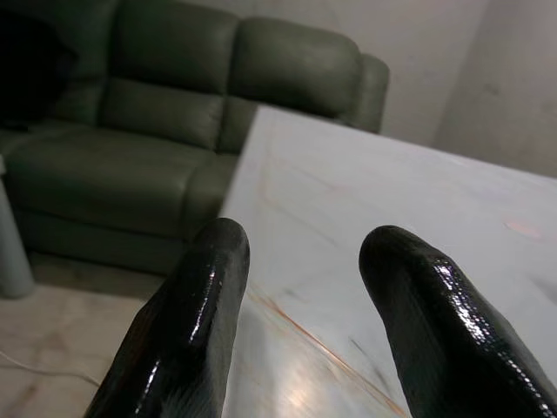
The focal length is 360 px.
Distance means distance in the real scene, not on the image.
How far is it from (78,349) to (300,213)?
0.867 metres

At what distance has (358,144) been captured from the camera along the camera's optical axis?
712 mm

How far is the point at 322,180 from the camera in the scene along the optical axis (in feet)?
1.530

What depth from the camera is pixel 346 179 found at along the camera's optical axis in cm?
49.2

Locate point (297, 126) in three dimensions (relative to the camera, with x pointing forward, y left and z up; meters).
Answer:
(0.712, -0.032, 0.160)

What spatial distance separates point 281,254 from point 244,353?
0.106m

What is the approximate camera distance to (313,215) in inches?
14.43

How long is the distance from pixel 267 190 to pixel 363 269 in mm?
301

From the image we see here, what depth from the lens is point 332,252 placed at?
310 mm

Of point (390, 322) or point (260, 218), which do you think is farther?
point (260, 218)

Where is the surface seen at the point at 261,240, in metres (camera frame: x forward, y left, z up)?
(0.301, 0.017, -0.029)

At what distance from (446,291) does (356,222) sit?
0.313 metres

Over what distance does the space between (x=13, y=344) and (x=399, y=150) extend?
105.5 centimetres

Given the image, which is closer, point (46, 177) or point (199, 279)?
point (199, 279)

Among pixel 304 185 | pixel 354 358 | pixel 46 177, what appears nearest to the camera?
pixel 354 358

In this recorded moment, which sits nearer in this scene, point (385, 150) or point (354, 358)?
point (354, 358)

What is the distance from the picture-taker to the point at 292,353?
0.657 feet

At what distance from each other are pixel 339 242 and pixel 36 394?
89.4 centimetres

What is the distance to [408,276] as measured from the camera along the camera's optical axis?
7.5 centimetres

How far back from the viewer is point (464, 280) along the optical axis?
0.069 meters

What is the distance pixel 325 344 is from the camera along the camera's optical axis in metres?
0.212

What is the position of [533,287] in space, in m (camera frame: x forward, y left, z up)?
(0.332, -0.239, -0.077)

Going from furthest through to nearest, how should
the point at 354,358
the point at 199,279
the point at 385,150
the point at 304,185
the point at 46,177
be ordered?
1. the point at 46,177
2. the point at 385,150
3. the point at 304,185
4. the point at 354,358
5. the point at 199,279
